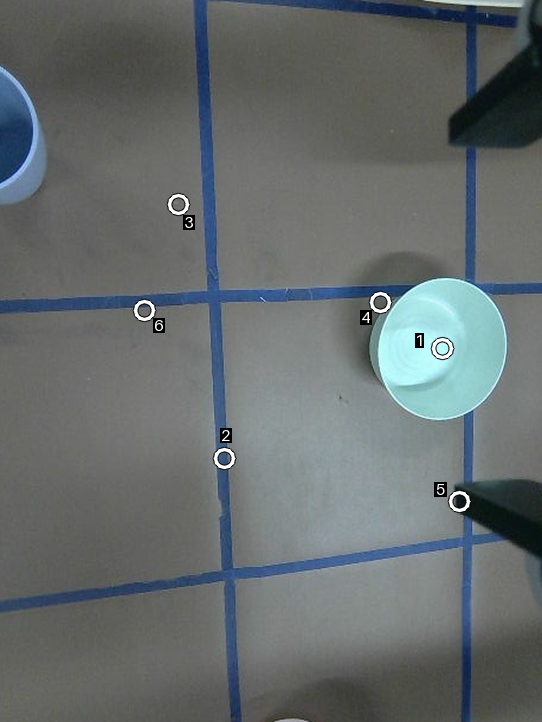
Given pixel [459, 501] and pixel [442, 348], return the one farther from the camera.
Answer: pixel [442, 348]
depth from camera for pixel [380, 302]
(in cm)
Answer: 48.7
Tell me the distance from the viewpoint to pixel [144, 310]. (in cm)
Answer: 44.3
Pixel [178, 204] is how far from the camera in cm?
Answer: 43.9
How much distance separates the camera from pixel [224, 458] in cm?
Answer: 47.2
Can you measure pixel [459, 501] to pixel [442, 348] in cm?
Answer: 37.8
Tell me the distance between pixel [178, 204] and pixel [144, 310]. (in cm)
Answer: 8.9
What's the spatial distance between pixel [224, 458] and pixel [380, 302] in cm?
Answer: 19.4
